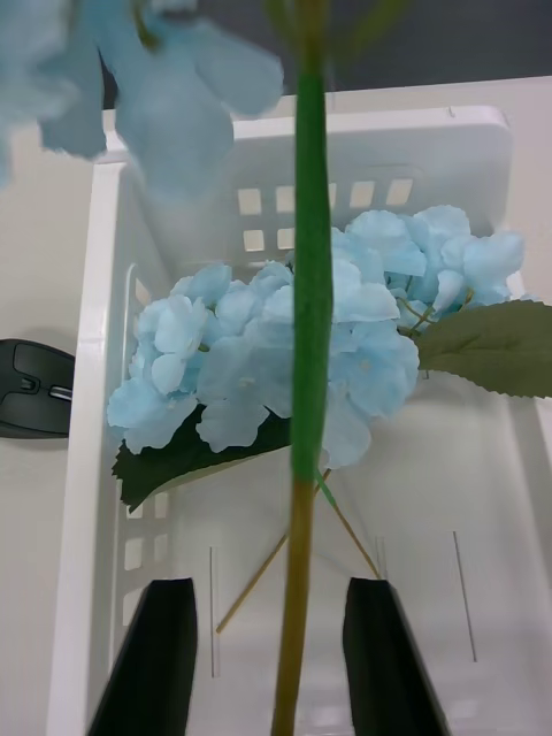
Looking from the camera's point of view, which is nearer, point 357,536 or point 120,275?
point 120,275

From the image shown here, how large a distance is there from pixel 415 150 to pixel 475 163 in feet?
0.144

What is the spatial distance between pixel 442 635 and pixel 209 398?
20.9 cm

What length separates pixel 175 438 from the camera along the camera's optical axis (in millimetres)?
222

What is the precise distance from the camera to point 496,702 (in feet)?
0.860

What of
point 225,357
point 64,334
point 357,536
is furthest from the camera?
point 64,334

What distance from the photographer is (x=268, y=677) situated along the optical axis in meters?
0.270

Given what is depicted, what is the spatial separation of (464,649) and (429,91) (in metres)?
0.460

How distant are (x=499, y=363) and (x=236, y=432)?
146mm

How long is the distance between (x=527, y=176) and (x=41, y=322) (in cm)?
42.7

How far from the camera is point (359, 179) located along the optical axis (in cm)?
28.8

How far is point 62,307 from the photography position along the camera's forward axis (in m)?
0.360

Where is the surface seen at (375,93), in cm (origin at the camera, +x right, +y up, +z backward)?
(9.7, 26.1, -42.4)

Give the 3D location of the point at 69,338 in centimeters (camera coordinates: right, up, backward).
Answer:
(-16.0, 2.3, -35.2)

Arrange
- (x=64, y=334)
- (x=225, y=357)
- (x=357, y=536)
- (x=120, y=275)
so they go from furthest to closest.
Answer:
(x=64, y=334) > (x=357, y=536) > (x=120, y=275) > (x=225, y=357)

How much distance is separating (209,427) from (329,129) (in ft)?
0.596

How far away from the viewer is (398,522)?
29.7 centimetres

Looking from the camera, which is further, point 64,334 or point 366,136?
point 64,334

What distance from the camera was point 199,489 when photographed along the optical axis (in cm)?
31.0

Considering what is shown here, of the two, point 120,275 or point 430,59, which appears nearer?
point 120,275

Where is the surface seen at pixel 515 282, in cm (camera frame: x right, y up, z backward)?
(16.8, 6.0, -31.1)

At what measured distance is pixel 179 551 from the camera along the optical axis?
297 millimetres

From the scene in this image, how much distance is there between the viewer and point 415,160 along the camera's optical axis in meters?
0.278
